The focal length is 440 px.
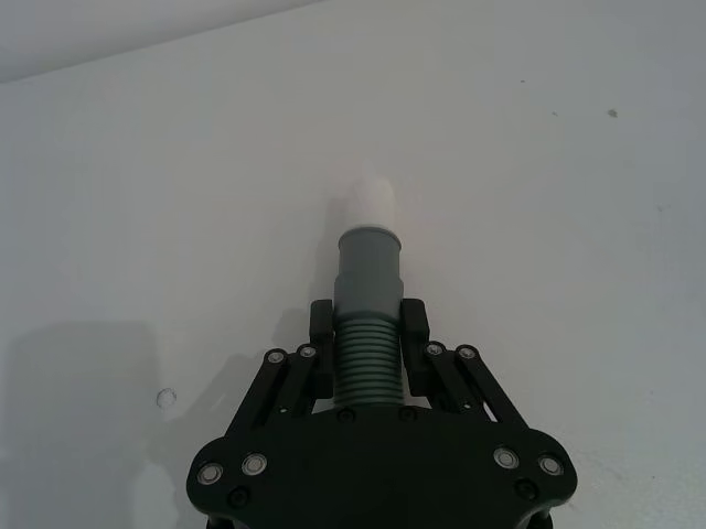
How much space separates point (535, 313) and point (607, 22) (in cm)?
23.6

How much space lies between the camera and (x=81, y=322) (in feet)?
0.561

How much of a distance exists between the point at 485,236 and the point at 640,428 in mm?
90

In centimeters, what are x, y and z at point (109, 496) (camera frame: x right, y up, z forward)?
(-8.0, -7.8, 14.1)

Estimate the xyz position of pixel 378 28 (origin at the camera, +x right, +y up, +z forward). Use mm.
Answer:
(15, 146, 275)

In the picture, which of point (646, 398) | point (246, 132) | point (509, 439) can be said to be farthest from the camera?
point (246, 132)

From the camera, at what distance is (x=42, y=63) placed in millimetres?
267

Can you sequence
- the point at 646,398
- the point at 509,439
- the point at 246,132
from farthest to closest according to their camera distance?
the point at 246,132 → the point at 646,398 → the point at 509,439

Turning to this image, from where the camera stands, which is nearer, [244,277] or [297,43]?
[244,277]

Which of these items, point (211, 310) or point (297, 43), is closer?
point (211, 310)

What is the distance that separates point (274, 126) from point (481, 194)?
111 mm

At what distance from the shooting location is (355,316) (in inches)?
6.28

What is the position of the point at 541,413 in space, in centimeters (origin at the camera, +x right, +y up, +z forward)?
(6.6, -5.5, 15.3)

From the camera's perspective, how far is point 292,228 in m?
0.193

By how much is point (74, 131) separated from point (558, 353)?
0.257 meters

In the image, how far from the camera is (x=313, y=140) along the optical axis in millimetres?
220

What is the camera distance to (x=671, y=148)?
0.226 m

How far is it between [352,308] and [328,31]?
0.199m

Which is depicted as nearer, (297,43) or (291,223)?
(291,223)

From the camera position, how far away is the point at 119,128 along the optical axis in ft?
0.751

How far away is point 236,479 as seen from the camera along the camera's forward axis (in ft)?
0.309

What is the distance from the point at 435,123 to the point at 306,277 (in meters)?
0.109

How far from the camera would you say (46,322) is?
171 millimetres
